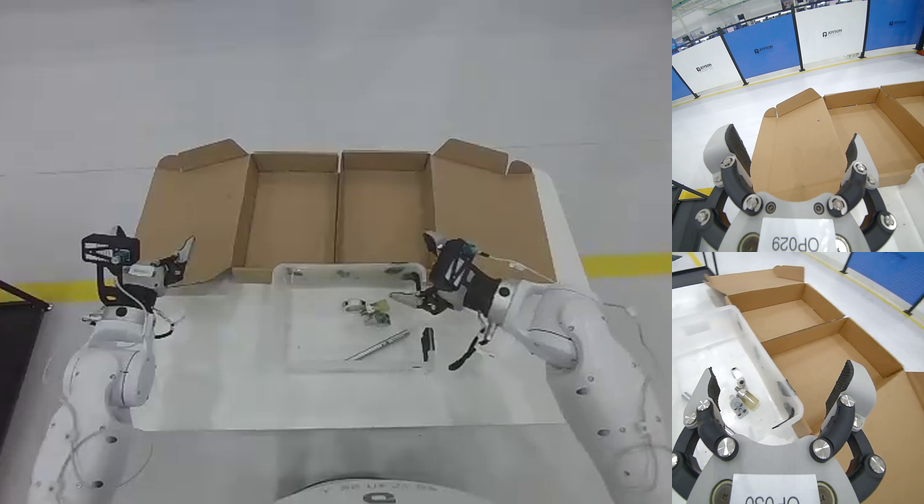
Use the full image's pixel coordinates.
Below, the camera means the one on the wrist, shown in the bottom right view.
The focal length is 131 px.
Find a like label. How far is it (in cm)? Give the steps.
Position in the image: (773, 490)
Edges: (731, 489), (818, 489)
Size in the image = 818 − 731 = 87 px
Real size ≈ 3.3 cm
Depth = focal length × real size ÷ size in the image = 131 × 3.3 ÷ 87 = 5.0 cm
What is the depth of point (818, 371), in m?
0.36
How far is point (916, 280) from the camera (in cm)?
192.0
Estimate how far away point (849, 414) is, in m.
0.07
